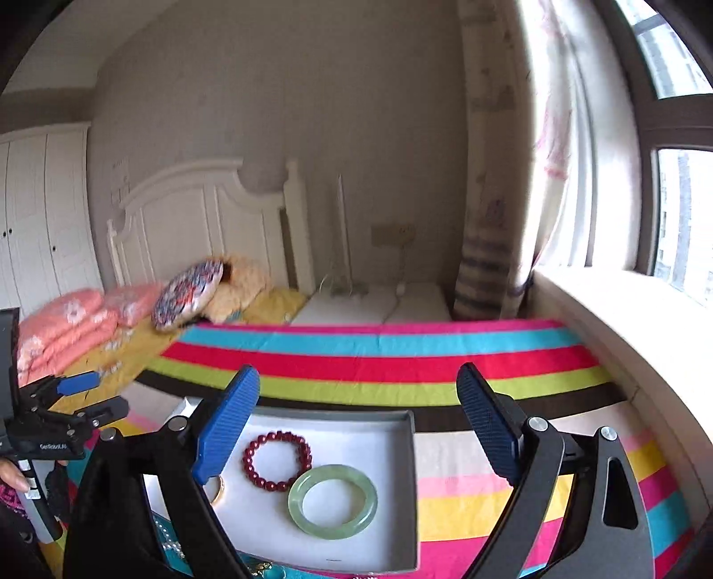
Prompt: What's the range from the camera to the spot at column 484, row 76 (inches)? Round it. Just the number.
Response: 24

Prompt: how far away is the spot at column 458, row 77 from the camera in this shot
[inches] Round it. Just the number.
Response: 32

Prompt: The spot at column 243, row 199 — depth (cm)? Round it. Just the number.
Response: 111

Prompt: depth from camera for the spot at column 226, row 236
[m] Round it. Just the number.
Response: 1.18

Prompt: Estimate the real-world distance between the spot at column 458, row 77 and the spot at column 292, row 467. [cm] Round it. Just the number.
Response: 130

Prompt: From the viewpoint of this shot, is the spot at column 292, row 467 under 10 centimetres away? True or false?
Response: false

